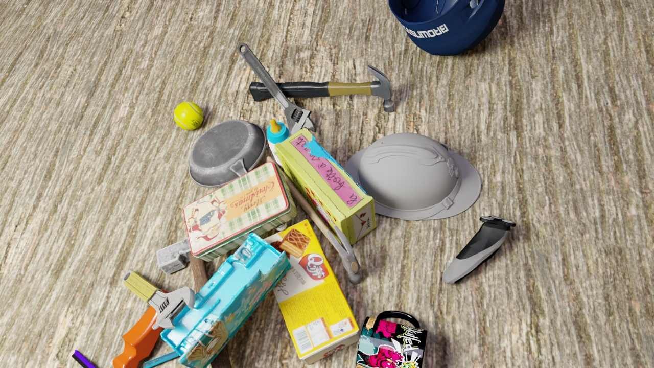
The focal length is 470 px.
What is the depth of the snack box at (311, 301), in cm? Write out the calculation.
Endpoints: (277, 232), (334, 352)
True span: about 23.6 cm
Apparent span = sqrt((334 - 277)^2 + (352 - 232)^2) = 133 px
Distance from the camera = focal length * true span / apparent span = 470 * 23.6 / 133 = 83.4 cm
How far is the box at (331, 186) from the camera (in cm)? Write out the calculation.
Endpoints: (284, 140), (369, 232)
True span: about 24.1 cm
Apparent span = sqrt((369 - 284)^2 + (232 - 140)^2) = 125 px
Distance from the camera = focal length * true span / apparent span = 470 * 24.1 / 125 = 90.6 cm
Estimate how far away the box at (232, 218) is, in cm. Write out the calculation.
Endpoints: (187, 237), (288, 186)
True span: about 20.9 cm
Apparent span = sqrt((288 - 187)^2 + (237 - 186)^2) = 113 px
Distance from the camera = focal length * true span / apparent span = 470 * 20.9 / 113 = 86.9 cm
